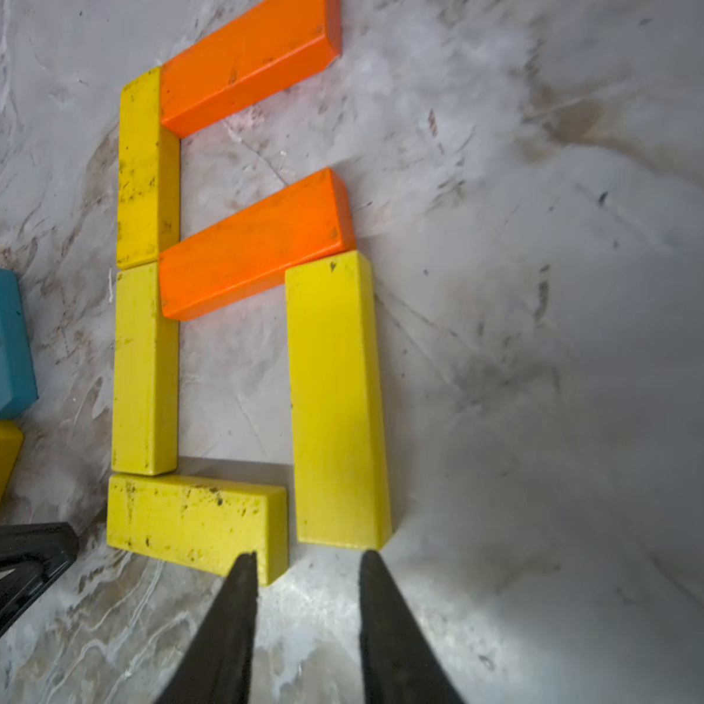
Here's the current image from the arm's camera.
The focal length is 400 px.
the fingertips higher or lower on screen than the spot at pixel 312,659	higher
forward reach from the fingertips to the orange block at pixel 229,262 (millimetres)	93
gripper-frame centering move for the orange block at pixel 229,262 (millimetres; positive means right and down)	-33, -46
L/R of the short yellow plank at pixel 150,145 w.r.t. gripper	left
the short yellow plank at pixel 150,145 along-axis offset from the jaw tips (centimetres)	14.6
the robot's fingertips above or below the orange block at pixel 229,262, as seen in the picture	below
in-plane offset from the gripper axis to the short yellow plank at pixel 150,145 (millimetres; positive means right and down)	-78, -85
